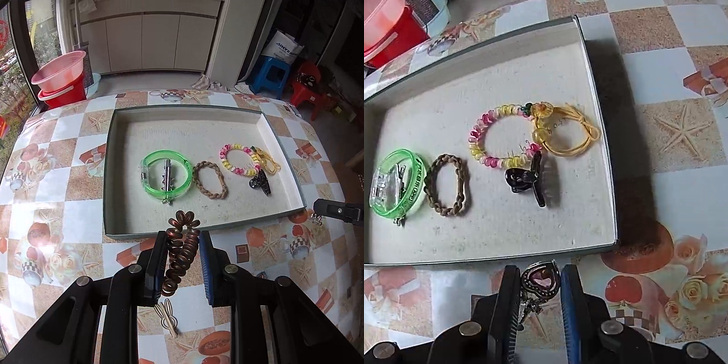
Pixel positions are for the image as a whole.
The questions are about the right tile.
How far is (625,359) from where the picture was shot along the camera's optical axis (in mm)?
59

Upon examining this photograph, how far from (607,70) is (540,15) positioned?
0.119m

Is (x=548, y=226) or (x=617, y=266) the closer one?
(x=617, y=266)

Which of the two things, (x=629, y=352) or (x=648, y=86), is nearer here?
(x=629, y=352)

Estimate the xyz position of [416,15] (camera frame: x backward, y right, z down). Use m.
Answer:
(-1.167, -0.652, -0.872)

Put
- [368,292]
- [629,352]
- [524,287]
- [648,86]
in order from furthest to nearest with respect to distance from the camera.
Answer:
[368,292] → [648,86] → [524,287] → [629,352]

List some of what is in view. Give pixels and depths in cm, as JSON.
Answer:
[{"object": "heart clip", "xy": [541, 281], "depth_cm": 12.8}]

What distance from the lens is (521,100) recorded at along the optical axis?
0.259m

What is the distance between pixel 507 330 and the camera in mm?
72

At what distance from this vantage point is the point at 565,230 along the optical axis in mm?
210

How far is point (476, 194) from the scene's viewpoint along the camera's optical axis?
241 mm

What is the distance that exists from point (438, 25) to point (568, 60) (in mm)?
1364

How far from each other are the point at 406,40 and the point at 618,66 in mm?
1130

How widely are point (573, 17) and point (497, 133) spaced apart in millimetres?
133

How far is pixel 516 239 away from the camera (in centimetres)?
21.9

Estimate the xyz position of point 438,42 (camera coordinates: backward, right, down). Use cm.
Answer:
(-33.4, -14.4, -19.2)

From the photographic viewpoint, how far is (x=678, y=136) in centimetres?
20.8

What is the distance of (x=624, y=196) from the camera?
8.15 inches
